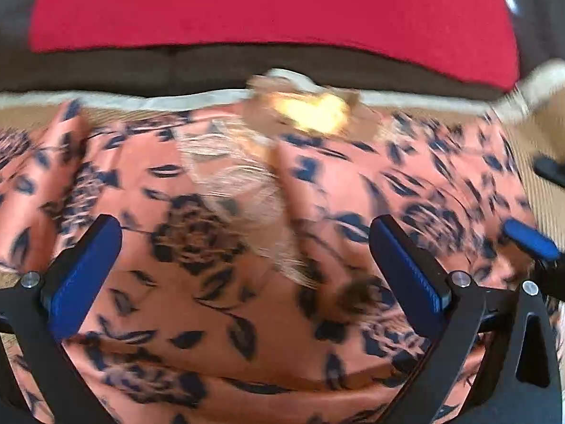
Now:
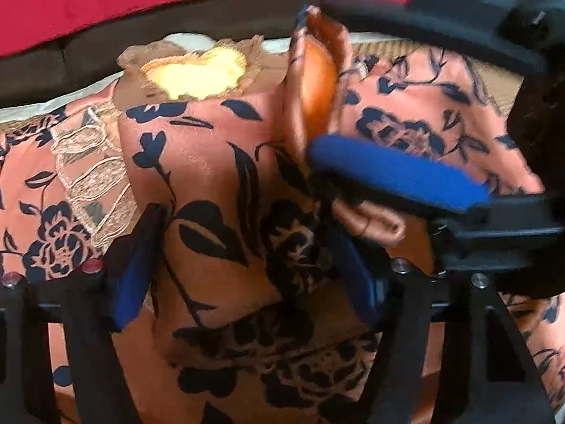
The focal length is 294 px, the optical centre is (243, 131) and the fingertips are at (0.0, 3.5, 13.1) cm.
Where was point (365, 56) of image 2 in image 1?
[430, 121]
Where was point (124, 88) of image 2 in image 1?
[257, 111]
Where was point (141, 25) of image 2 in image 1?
[246, 52]
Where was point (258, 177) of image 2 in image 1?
[387, 203]
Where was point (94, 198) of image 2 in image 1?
[228, 195]
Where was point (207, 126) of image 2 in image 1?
[349, 158]
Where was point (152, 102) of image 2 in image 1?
[290, 130]
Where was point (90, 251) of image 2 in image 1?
[226, 238]
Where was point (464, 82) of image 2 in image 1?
[501, 155]
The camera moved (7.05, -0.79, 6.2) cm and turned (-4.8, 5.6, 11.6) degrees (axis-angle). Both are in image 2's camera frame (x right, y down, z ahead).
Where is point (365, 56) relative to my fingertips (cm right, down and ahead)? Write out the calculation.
Match in image 1: (430, 121)
Lens distortion: too large to triangulate
Depth ≈ 24.6 cm
Right of the camera ≈ 11.1 cm
Down from the camera ≈ -6.8 cm
From the fingertips = (right, down, depth) - fingertips = (11.1, -6.8, 24.6) - (0.0, 3.5, 13.1) = (11.1, -10.3, 11.5) cm
Would the fingertips close on that exact spot? no
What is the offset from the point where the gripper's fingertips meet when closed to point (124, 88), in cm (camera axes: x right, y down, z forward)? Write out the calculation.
Match in image 1: (257, 111)
Lens distortion: small
Corrected for the turn = (257, 111) rotated by (4.8, -5.6, -11.6) degrees = (222, 87)
Parallax in x = 222 - 124 = 98 px
Pixels from centre = 222 - 243 = -21 px
Depth = (focal length × move right - pixels from centre × move ahead) / parallax = (294 × 7.05 - (-21) × 6.2) / 98 = (2072.7 - (-130.2)) / 98 = 2202.9 / 98 = 22.5 cm
Right of the camera ≈ -9.7 cm
Down from the camera ≈ -3.5 cm
From the fingertips = (right, down, depth) - fingertips = (-9.7, -3.5, 22.5) - (0.0, 3.5, 13.1) = (-9.7, -7.0, 9.4) cm
Would the fingertips close on that exact spot? no
